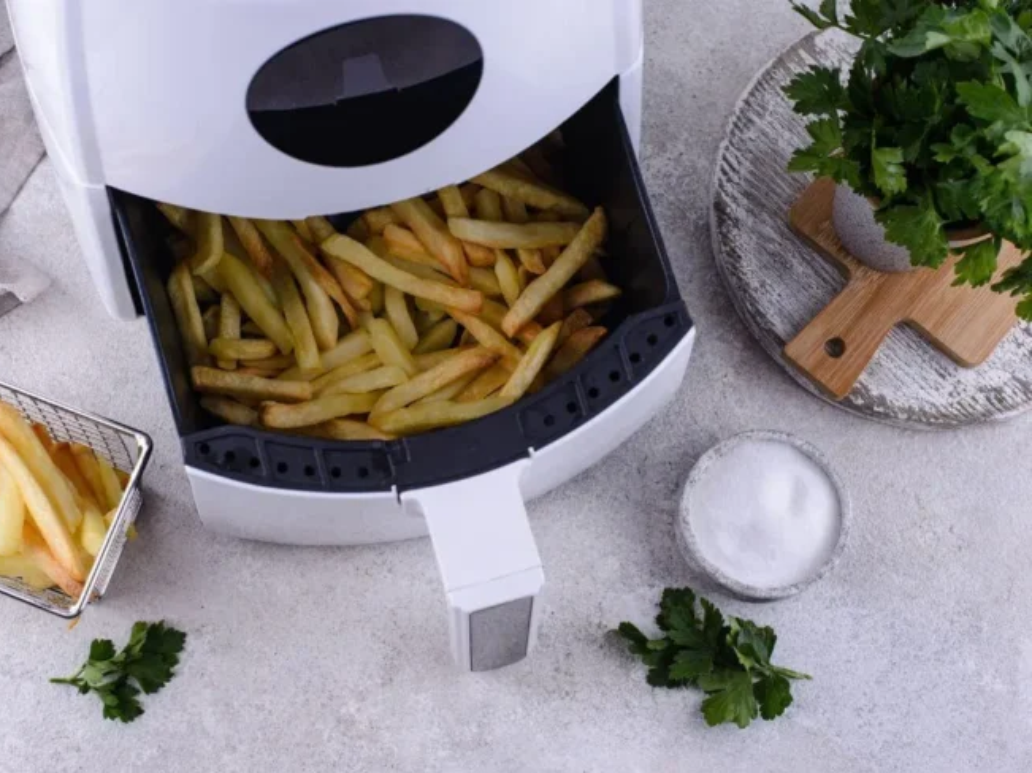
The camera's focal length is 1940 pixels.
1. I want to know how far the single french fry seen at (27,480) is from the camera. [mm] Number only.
836
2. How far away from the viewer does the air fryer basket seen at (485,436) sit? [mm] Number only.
790
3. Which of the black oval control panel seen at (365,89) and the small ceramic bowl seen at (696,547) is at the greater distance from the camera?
small ceramic bowl
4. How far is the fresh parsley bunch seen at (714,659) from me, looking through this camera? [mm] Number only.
897
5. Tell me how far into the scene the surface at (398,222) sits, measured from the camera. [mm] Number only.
864
